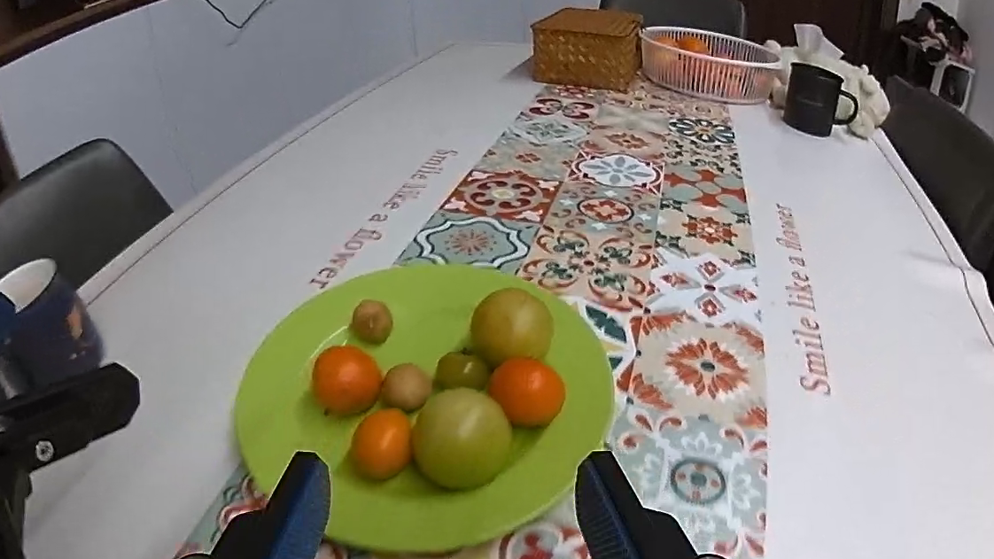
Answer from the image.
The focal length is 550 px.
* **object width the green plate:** 211 mm
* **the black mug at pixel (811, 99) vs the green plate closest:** The green plate
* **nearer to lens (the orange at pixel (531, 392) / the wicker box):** The orange
